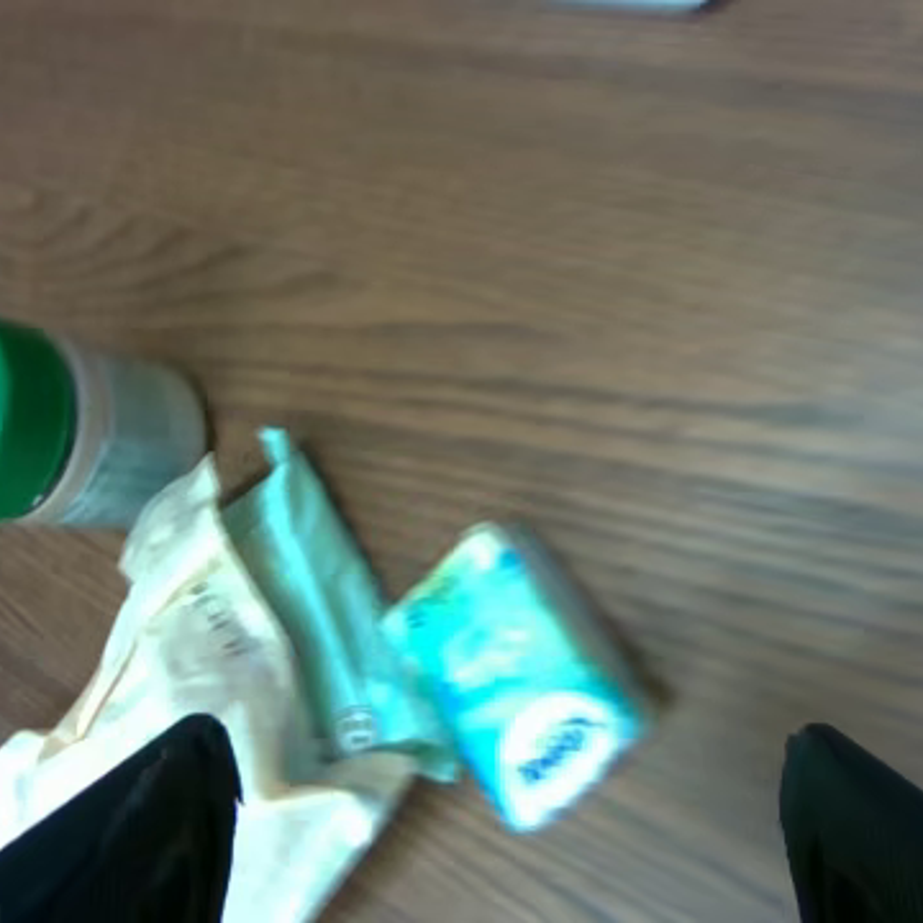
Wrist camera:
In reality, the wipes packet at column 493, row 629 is 4.9 centimetres wide.
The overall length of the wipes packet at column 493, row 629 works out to 7.4 centimetres.
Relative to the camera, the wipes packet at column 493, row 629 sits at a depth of 23.2 centimetres.
